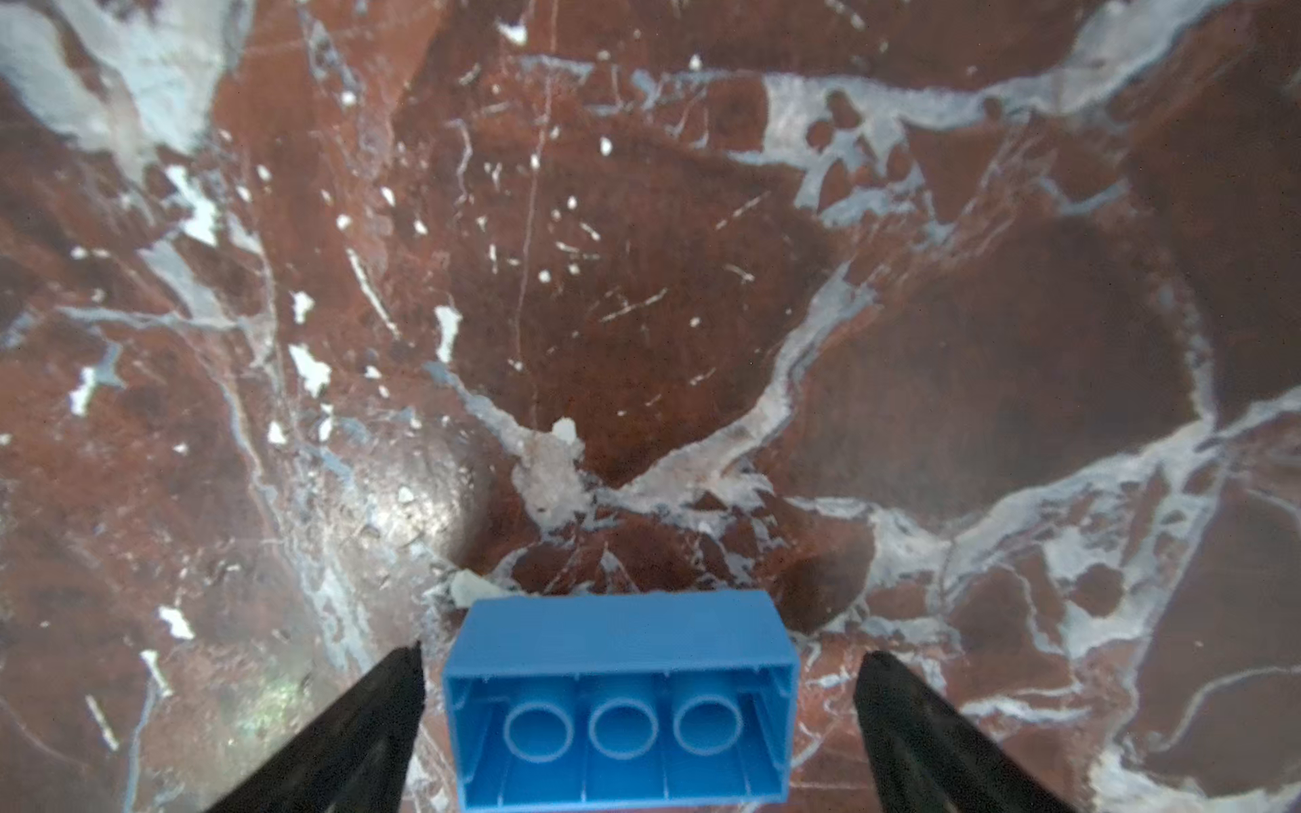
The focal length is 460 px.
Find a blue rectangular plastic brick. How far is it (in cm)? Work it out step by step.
Pixel: (621, 701)
Endpoints: (447, 706), (796, 695)
Apparent size = √((796 − 447)² + (706 − 695)²) = 349 px
True size ≈ 6.3 cm
Depth = focal length × true size / apparent size = 460 × 6.3 / 349 = 8.3 cm
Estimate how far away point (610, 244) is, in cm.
8.6
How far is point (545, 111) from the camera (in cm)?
8.0
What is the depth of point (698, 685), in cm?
8.7
